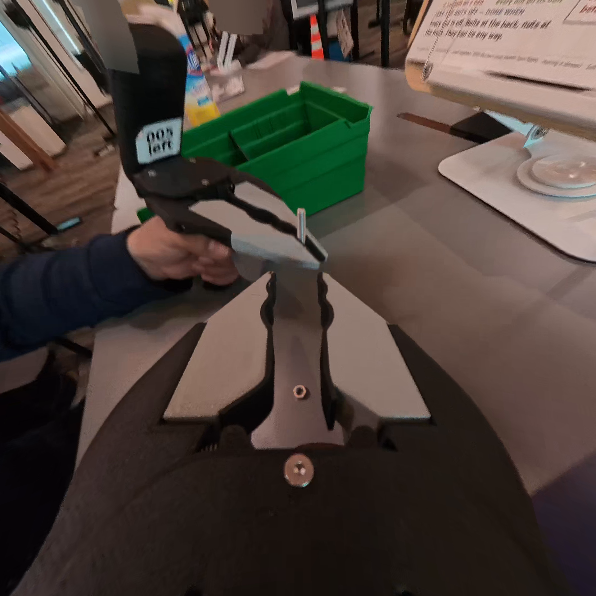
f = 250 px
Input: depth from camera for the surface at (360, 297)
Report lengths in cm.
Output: 25.1 cm
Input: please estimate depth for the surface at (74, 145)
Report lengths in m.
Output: 4.612 m
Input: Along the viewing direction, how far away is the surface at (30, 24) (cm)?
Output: 353.1 cm
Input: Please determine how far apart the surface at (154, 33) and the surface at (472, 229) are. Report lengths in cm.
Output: 30.9 cm
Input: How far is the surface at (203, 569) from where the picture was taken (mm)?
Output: 38 mm
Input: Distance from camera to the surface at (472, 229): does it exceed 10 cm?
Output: yes
